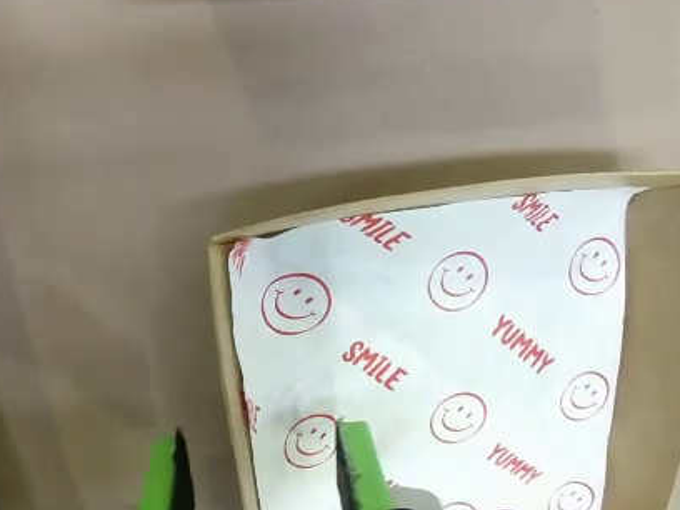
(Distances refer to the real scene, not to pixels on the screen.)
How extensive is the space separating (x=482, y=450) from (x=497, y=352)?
35 millimetres

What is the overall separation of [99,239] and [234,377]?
0.172 feet

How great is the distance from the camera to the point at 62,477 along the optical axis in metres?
0.16

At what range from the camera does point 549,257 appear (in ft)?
0.57

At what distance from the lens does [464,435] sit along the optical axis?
18.4cm

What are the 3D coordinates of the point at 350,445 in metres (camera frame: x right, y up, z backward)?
(0.003, -0.045, -0.137)

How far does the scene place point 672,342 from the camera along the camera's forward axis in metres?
0.17

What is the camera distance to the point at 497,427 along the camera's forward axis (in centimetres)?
18.6

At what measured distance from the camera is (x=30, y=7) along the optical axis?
130 mm

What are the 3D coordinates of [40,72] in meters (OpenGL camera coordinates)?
(-0.074, 0.047, -0.135)

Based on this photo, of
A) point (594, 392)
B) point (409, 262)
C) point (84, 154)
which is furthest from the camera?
point (594, 392)

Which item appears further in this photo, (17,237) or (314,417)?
(314,417)

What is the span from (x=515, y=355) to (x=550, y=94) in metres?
0.08

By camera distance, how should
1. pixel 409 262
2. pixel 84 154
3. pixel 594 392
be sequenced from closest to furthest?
pixel 84 154
pixel 409 262
pixel 594 392

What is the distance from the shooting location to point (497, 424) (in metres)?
0.18

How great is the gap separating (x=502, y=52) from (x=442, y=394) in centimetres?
10.0

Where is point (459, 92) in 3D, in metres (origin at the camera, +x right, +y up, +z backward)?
(0.032, 0.043, -0.156)

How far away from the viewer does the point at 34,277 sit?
0.15 metres

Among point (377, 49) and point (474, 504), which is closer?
point (377, 49)

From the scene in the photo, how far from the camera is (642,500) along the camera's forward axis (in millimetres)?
182

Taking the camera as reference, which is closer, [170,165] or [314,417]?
[170,165]

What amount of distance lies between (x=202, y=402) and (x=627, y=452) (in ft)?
0.48

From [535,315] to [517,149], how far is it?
51mm
